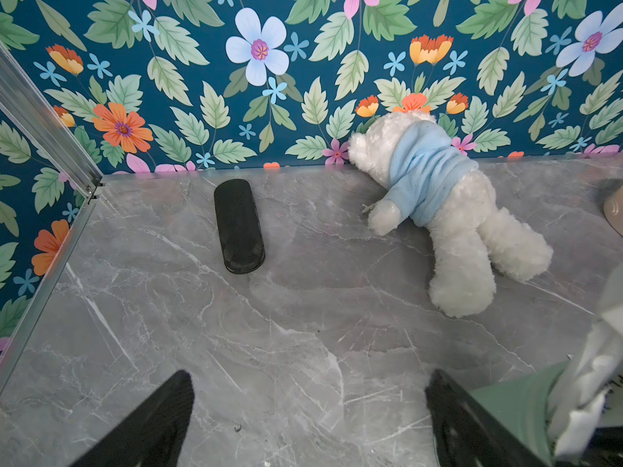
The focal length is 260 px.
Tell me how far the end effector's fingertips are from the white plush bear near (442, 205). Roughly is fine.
~12 inches
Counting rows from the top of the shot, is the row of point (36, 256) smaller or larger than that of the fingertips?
smaller
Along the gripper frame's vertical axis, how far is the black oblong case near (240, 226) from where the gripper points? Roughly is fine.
3 inches down
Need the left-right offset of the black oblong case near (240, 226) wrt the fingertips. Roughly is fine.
4 inches left
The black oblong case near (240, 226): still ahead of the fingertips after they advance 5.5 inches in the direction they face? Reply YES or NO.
YES
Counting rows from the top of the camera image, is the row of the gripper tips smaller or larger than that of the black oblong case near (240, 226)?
larger
